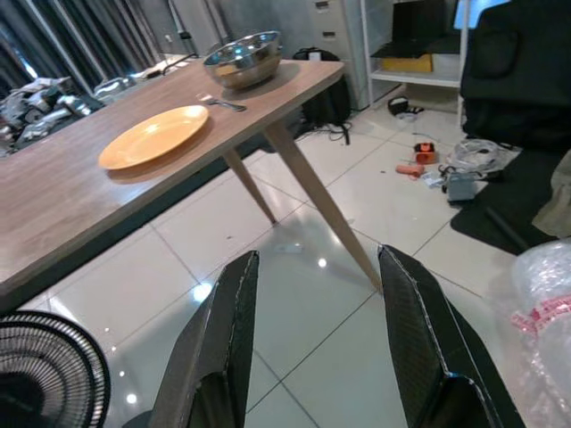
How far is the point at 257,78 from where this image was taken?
0.694 meters

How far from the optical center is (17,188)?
0.691m

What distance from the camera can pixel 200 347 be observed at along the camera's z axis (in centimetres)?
7.1

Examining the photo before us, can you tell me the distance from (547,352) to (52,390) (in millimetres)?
894

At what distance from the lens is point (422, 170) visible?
56.06 inches

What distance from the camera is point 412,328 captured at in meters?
0.081

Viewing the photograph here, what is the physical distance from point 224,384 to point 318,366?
3.159ft

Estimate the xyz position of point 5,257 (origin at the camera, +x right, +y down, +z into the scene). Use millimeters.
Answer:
(-381, 59, 484)

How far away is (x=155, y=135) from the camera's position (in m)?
0.674

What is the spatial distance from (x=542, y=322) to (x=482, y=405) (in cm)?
78.3

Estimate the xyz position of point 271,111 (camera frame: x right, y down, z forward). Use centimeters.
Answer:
(-2.8, -16.5, 58.9)

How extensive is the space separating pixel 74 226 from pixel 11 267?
0.283 feet

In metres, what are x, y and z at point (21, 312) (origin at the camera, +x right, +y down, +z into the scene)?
(-0.486, 0.181, 0.654)

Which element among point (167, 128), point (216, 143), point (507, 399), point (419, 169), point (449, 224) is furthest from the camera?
point (419, 169)

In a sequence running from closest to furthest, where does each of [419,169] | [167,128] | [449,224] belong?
[167,128], [449,224], [419,169]

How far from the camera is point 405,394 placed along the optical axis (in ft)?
0.275

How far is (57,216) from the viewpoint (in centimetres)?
53.3

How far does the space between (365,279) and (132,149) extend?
0.771 metres

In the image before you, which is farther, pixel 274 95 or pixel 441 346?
pixel 274 95

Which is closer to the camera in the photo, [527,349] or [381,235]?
[527,349]

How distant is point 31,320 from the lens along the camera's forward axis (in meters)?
0.657

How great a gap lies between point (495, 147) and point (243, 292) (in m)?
1.558

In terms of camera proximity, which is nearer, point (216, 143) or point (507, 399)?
point (507, 399)
